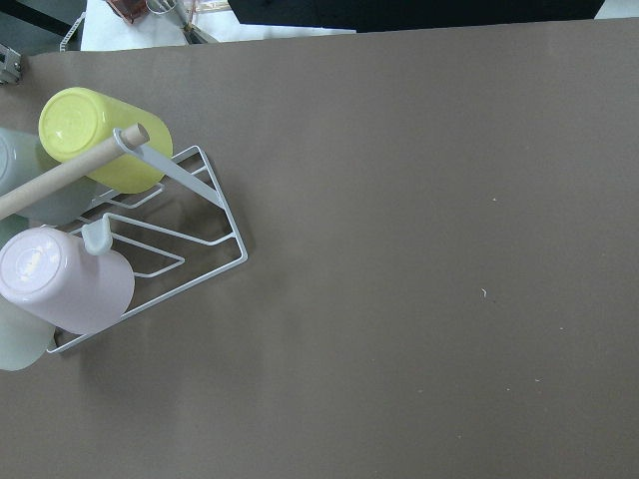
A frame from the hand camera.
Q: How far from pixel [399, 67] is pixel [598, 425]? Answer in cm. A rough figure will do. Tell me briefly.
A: About 37 centimeters.
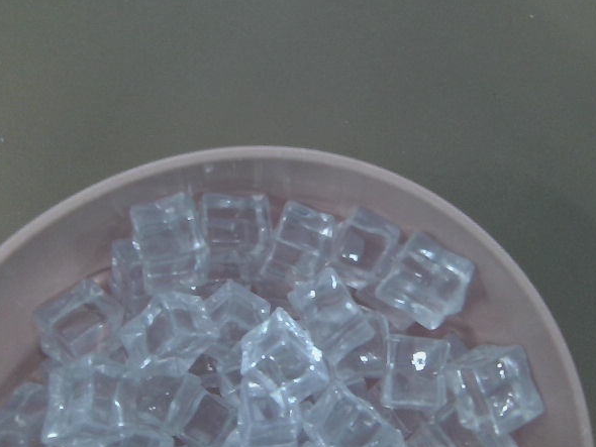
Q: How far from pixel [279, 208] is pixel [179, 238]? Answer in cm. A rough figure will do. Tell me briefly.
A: About 4 centimeters.
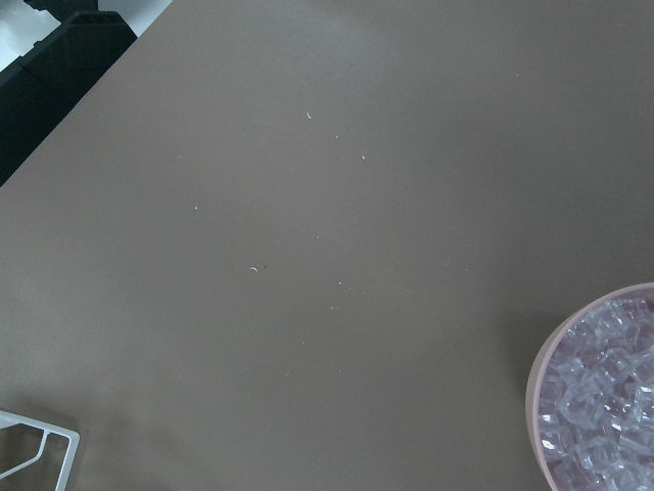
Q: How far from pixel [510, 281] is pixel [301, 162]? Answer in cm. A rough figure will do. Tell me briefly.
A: About 23 centimeters.
